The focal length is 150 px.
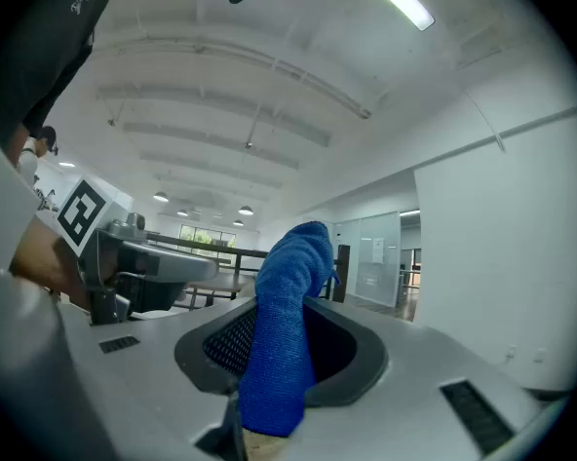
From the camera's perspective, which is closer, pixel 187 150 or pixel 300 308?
pixel 300 308

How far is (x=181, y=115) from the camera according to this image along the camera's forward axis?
237.6 centimetres

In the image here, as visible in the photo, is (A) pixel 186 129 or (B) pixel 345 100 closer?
(B) pixel 345 100

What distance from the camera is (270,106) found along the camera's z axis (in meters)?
2.338

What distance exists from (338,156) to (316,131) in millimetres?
806

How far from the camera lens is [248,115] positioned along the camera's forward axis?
2.382 m

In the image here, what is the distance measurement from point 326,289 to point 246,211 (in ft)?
12.681

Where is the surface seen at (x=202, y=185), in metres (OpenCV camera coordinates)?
(-3.324, -1.727, 5.031)

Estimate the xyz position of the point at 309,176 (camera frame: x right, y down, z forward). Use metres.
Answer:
(0.561, -1.410, 3.739)

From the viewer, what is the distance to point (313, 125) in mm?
2698

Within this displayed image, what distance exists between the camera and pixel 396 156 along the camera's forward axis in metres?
1.575

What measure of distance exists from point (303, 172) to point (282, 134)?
1280 millimetres

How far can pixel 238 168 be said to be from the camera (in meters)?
4.431

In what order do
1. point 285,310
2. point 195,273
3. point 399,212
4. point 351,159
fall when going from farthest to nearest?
point 399,212
point 351,159
point 195,273
point 285,310

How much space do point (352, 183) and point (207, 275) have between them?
2589 millimetres

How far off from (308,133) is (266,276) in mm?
3551

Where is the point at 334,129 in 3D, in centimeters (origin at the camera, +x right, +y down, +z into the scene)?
(100.4, -213.5, 269.1)

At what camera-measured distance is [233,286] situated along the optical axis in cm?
106.6

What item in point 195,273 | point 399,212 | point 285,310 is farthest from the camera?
point 399,212

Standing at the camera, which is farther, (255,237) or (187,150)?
(255,237)

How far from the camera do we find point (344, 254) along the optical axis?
238.3 centimetres

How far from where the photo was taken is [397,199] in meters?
3.294

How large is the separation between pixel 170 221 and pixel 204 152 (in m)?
3.116
